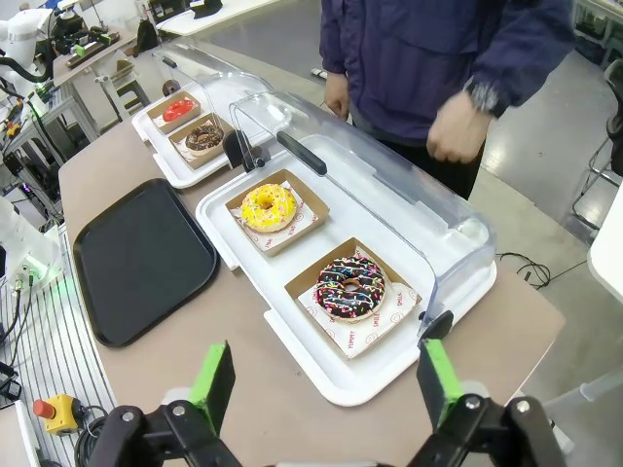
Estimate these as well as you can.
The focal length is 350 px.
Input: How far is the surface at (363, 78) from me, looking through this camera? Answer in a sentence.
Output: Relative to the camera, the surface at (363, 78) sits at a depth of 66.2 cm.
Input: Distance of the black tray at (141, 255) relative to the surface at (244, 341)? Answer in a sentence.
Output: The segment joining the surface at (244, 341) and the black tray at (141, 255) has a length of 29.6 cm.
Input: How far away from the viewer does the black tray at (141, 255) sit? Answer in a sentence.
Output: The distance from the camera to the black tray at (141, 255) comes out to 63.2 cm.
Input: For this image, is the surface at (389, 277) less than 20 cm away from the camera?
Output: No
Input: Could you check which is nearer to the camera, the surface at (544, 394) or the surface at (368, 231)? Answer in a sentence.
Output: In the depth comparison of the surface at (544, 394) and the surface at (368, 231), the closer one is the surface at (368, 231).
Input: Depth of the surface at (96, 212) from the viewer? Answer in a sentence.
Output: The camera is separated from the surface at (96, 212) by 74.2 cm.
